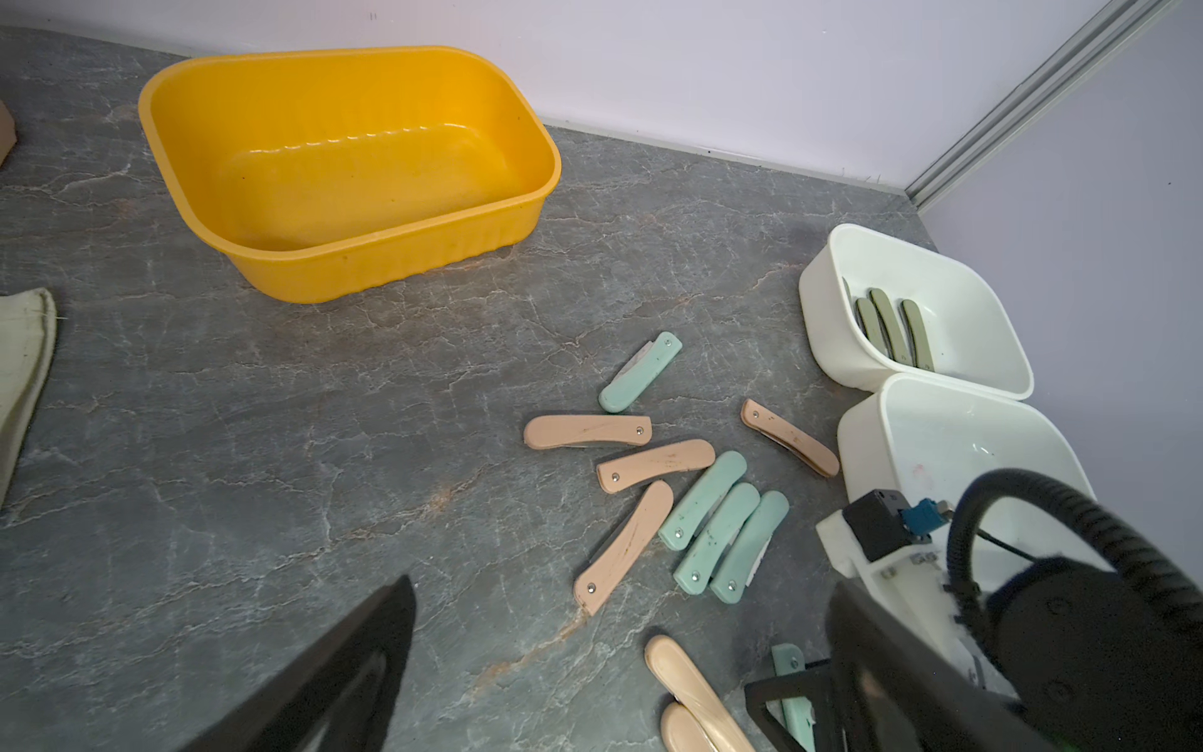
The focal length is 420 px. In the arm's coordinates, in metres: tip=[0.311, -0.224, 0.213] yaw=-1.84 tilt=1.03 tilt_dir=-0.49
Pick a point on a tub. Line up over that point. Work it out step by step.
Tub: at (403, 261)
Spot straight below the gripper: (496, 622)
Offset right in the image ≈ -0.096 m
Offset up in the image ≈ 0.210 m
Image right, in the arm's axes = (cos(yaw), sin(yaw)) = (cos(-1.84), sin(-1.84)) = (-0.266, -0.964)
Image up, in the arm's axes = (-sin(yaw), cos(yaw)) = (0.964, -0.266)
Move = offset right × image right + offset up × image up = -0.096 × (-0.266, -0.964) + 0.210 × (0.964, -0.266) = (0.228, 0.037) m
New position = tip + move = (0.311, -0.224) + (0.228, 0.037) = (0.539, -0.187) m
Distance to move = √(0.228² + 0.037²) = 0.231 m
Lined up before moving (within 0.02 m)? 0.231 ≥ 0.02, so no
